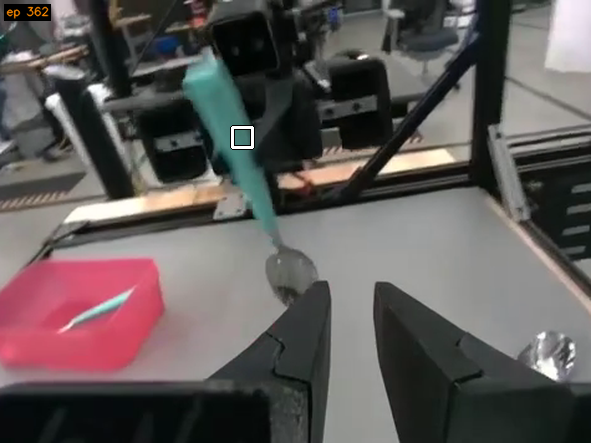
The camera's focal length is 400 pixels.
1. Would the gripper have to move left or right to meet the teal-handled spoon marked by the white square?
left
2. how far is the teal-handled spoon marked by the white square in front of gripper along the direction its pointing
roughly 12.3 centimetres
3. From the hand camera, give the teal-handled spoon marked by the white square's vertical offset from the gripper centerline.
2.7 centimetres up
